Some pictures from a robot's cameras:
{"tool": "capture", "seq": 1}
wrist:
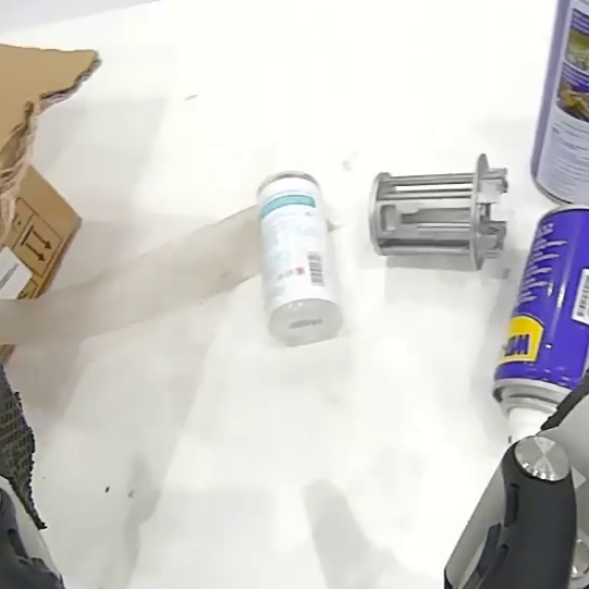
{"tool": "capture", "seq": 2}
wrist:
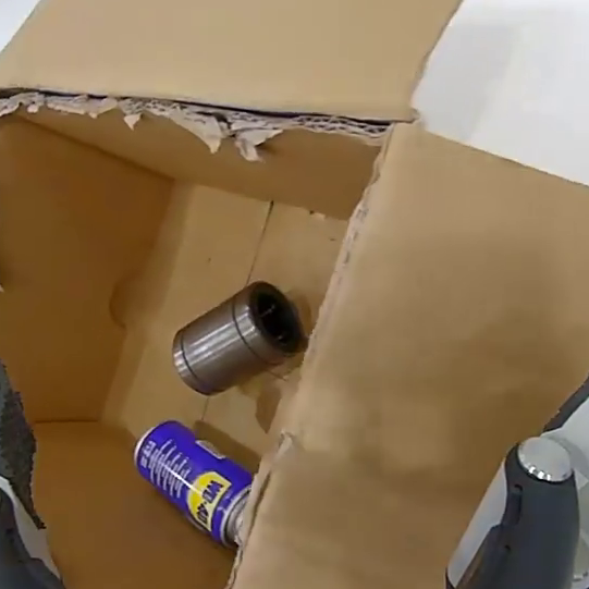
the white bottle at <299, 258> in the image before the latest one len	10.0 centimeters
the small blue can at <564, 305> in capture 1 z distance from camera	21.4 centimeters
